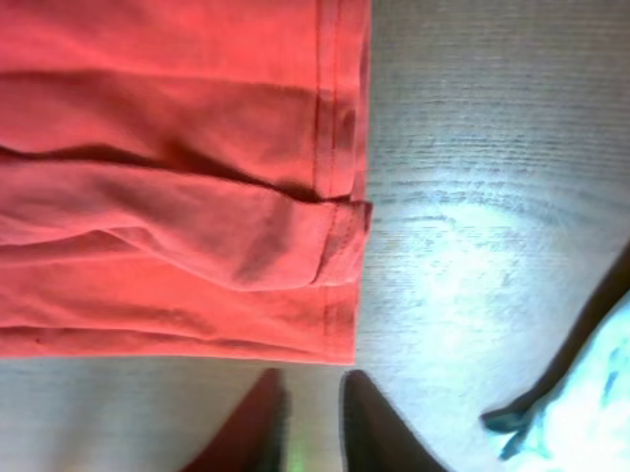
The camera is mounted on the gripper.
Lining up the fingers on the orange-red T-shirt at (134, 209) means moving them 65 mm left and 16 mm up.
The orange-red T-shirt lies ahead of the gripper tips, along the gripper axis, by 72 mm.
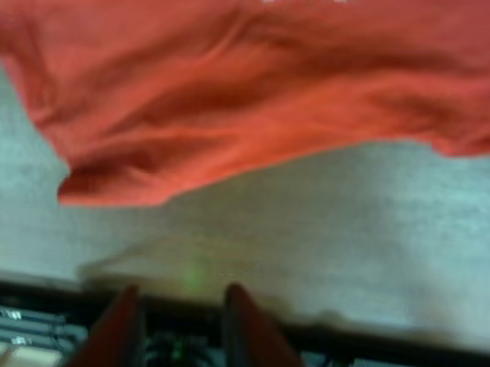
Lining up the fingers on the orange-red fabric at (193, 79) means moving them 4 mm right and 10 mm up.
The orange-red fabric lies ahead of the gripper tips, along the gripper axis, by 156 mm.
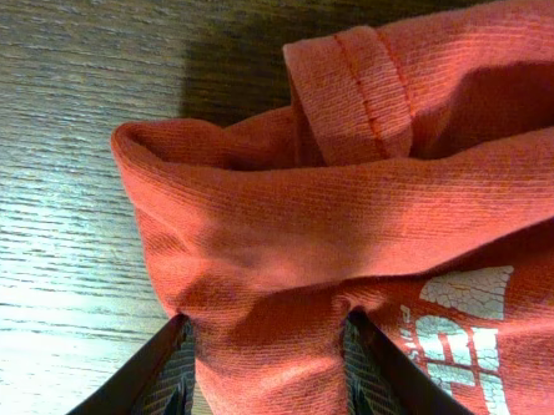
Lining up the fingers on the orange-red fabric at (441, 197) means moving them 30 mm right and 40 mm up.
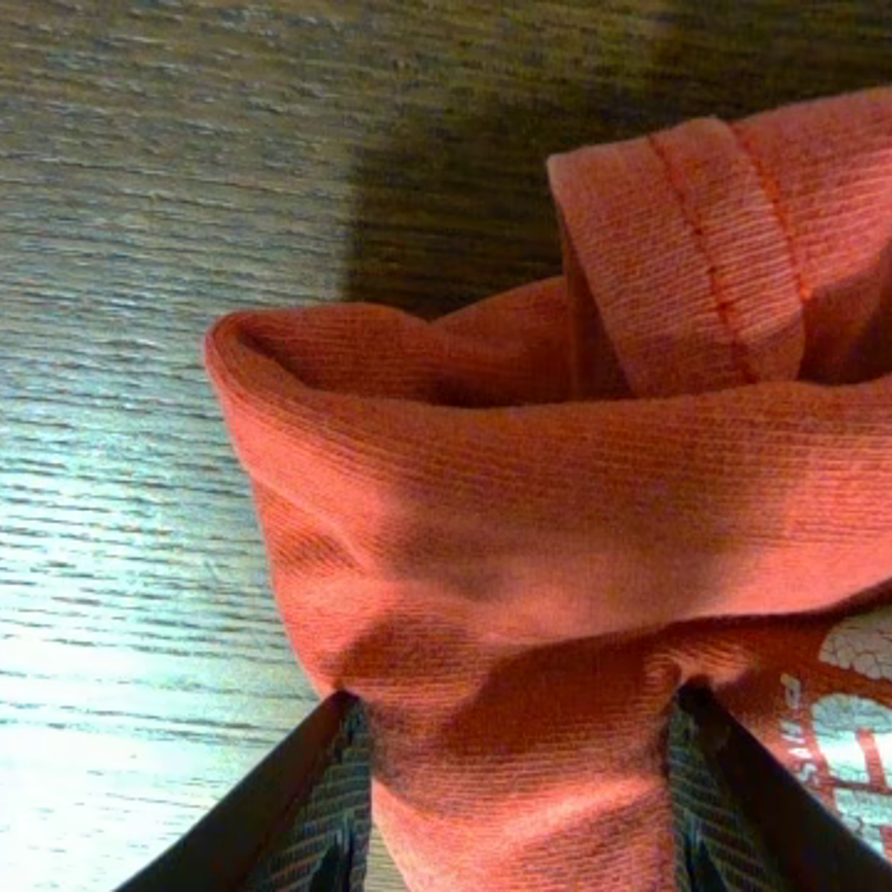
Lining up the fingers on the orange-red fabric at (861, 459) means moving them 30 mm right and 40 mm up.
